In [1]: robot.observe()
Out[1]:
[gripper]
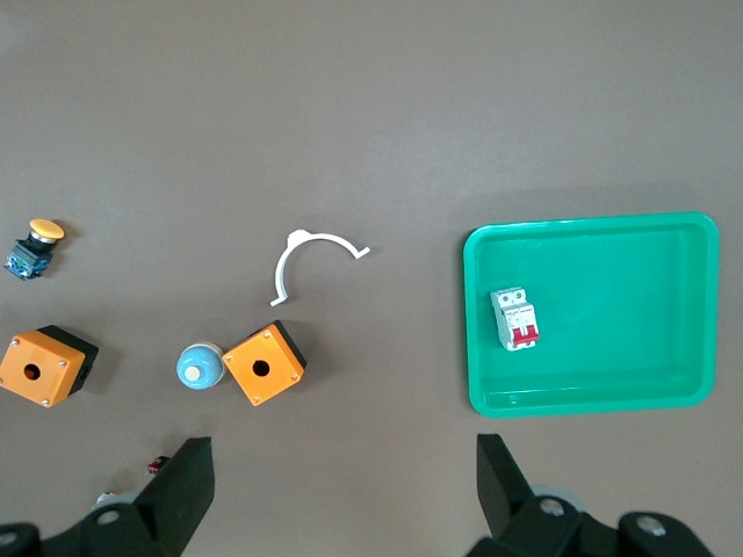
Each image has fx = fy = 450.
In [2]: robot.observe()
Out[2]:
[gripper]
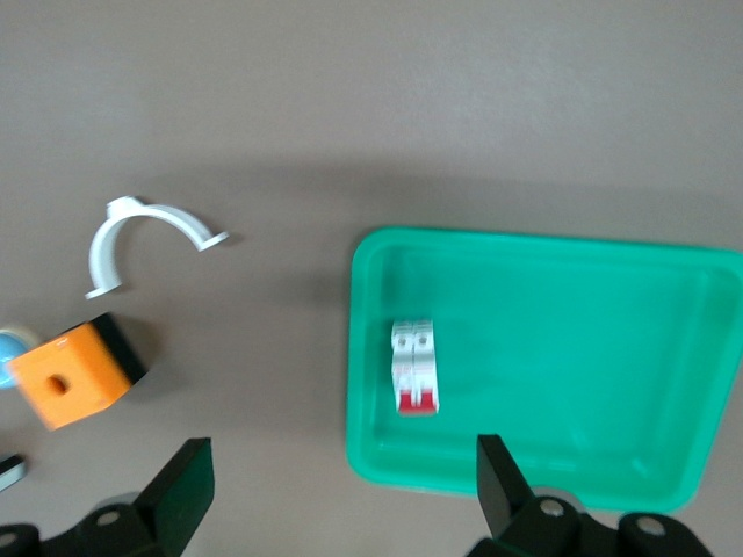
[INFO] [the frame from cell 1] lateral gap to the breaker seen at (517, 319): right: 0.191 m
